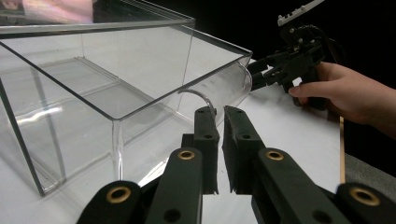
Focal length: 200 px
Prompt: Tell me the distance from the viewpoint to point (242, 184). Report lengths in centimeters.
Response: 7.9 centimeters.

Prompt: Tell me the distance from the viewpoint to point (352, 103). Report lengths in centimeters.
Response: 29.4 centimeters.

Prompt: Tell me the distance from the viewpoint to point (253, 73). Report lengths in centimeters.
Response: 41.0 centimeters.

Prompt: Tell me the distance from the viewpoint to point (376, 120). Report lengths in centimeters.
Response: 30.2 centimeters.

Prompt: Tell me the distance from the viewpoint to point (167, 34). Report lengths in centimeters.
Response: 17.7 centimeters.

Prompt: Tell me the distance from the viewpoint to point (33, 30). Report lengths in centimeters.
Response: 9.1 centimeters.

